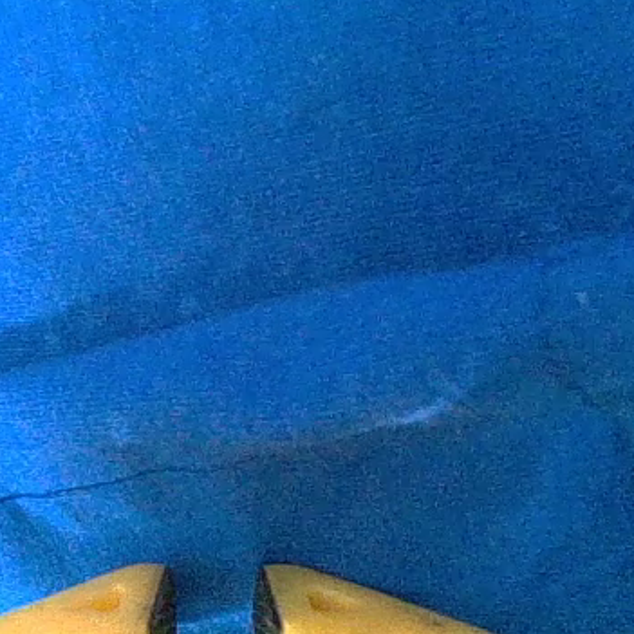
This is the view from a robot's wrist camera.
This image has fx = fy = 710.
Looking at the wrist camera feed, what's the up/down separation between the blue cloth at pixel column 179, row 161 and the gripper's pointing line?

up 55 mm

lateral offset of the blue cloth at pixel column 179, row 161 from the gripper fingers?

left 4 mm

The blue cloth at pixel column 179, row 161 — how far ahead of the fingertips along the approach axis?

10 mm

